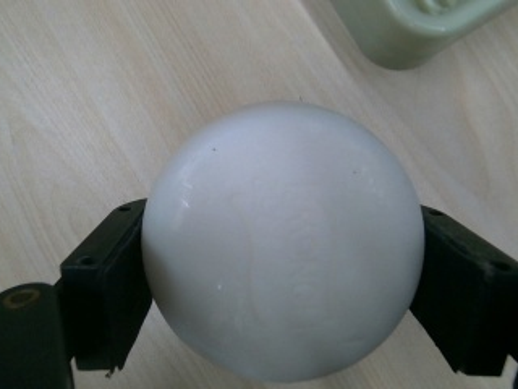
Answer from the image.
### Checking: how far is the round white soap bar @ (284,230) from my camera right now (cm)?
7.0 centimetres

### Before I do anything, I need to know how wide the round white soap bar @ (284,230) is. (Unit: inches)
2.3 inches

